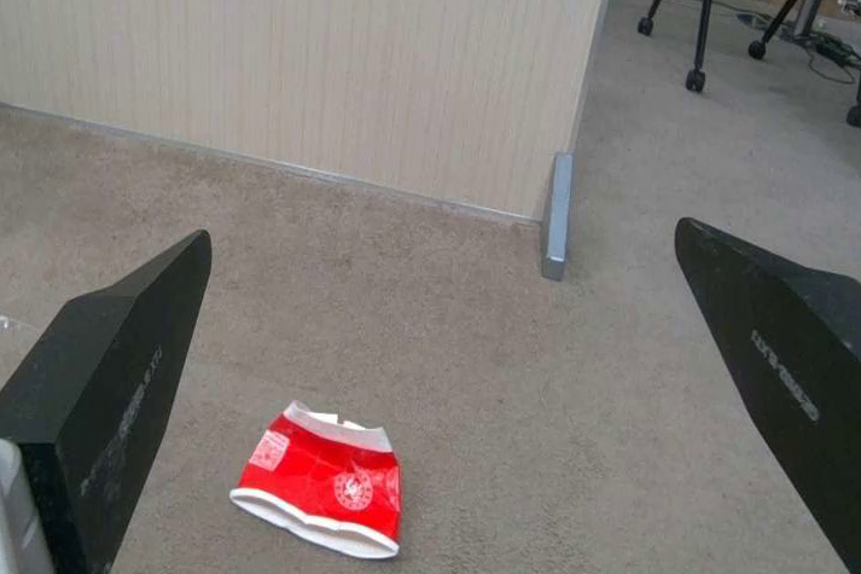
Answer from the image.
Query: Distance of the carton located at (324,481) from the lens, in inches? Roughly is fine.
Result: Roughly 23 inches from the viewpoint.
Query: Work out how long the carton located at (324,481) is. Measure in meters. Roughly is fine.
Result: I'd guess 0.16 meters.
